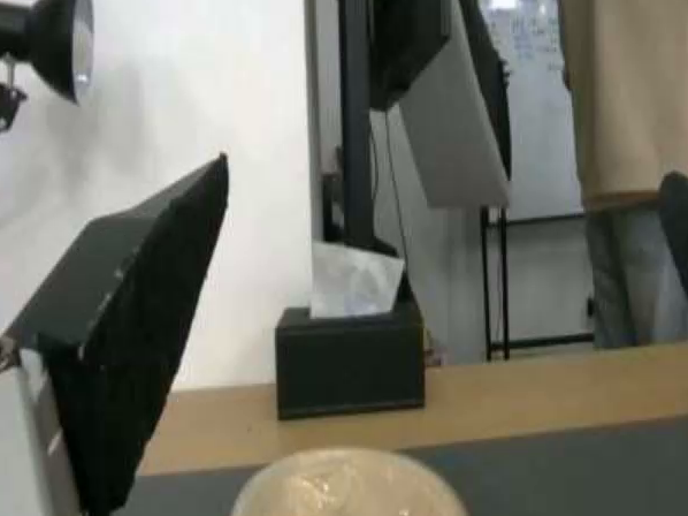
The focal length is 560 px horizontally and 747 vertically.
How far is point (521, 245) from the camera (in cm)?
310.1
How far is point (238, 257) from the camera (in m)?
0.892
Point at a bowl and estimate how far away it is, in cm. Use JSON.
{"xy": [351, 501], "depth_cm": 43.9}
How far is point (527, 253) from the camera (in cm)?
310.2
